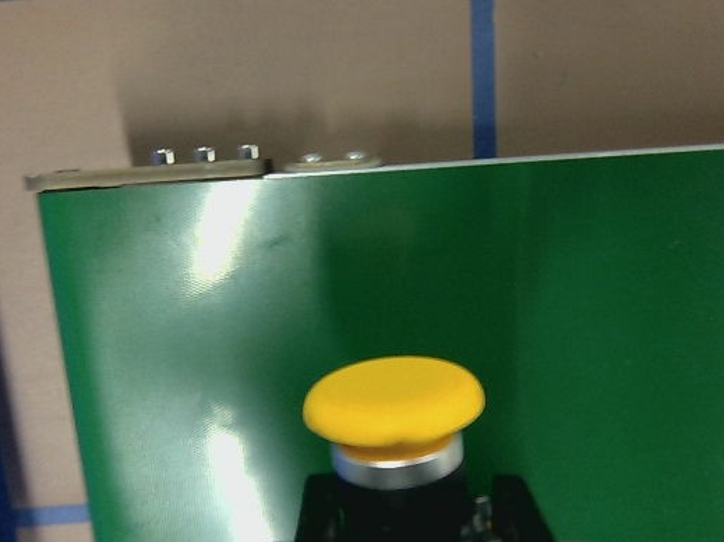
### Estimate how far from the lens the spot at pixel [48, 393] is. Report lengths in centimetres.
The spot at pixel [48, 393] sits about 30.7 centimetres away.

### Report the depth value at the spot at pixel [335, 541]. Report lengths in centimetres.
Roughly 13.2 centimetres.

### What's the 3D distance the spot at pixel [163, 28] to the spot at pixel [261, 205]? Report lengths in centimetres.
Just about 10.7 centimetres.

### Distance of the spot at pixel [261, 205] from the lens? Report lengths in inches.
Approximately 8.7 inches.

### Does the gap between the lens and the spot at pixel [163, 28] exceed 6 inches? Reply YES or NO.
YES.

